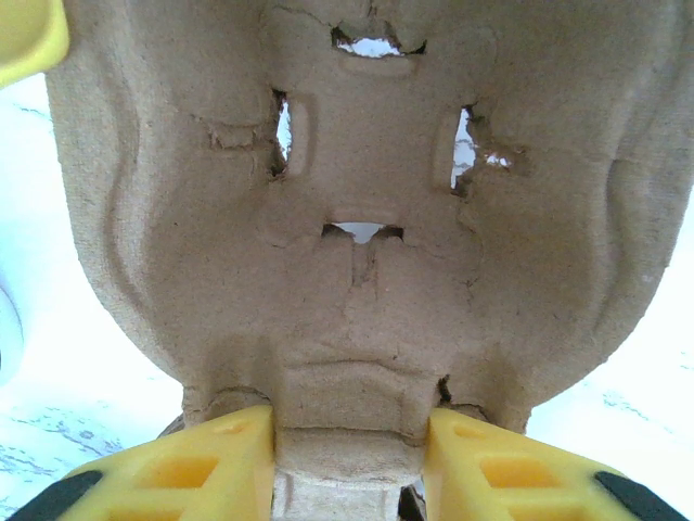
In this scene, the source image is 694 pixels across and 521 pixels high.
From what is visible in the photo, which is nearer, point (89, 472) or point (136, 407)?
point (89, 472)

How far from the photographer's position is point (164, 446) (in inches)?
2.83

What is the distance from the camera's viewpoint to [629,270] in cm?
7.7

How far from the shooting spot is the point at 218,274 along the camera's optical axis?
0.093 meters

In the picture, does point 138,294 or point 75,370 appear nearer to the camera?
point 138,294

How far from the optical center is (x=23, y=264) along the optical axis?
15.6cm

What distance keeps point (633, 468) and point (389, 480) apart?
0.127 m

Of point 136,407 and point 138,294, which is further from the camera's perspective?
point 136,407

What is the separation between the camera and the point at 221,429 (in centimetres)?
7.9

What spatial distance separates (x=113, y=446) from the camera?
17.2cm

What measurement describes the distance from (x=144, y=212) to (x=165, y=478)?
4.6cm

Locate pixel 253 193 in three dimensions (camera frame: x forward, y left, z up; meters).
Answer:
(0.101, 0.022, 0.017)

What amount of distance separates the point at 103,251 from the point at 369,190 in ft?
0.213

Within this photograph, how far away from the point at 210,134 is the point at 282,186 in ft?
0.081

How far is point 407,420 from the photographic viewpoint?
85 mm

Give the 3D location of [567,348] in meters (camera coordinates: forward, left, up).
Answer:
(0.082, -0.043, -0.016)

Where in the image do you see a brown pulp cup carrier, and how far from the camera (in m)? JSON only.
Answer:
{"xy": [358, 217], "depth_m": 0.116}

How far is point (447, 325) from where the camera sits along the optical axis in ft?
0.305
